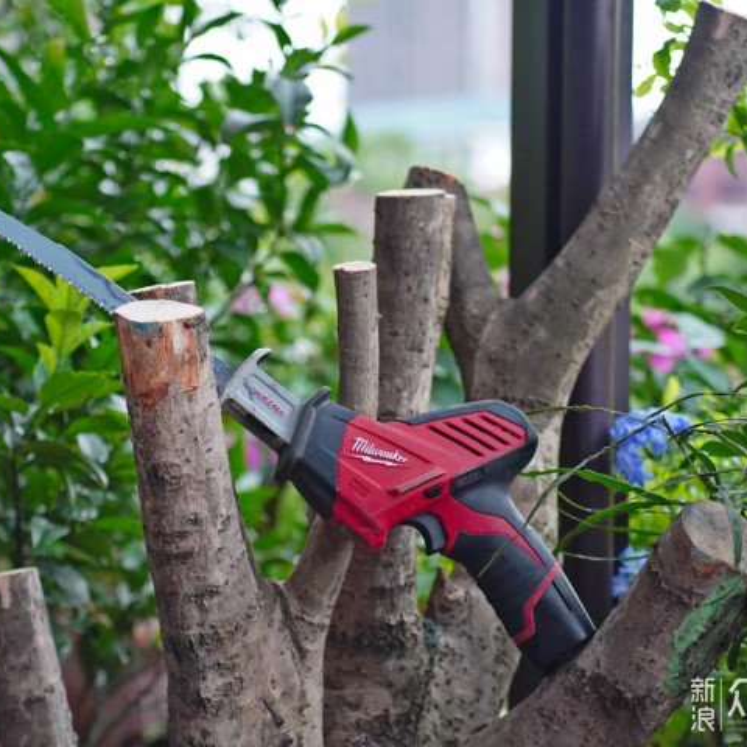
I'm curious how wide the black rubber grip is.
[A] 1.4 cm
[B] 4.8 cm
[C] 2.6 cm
B
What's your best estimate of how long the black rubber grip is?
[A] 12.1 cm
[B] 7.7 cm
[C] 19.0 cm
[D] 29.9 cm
A
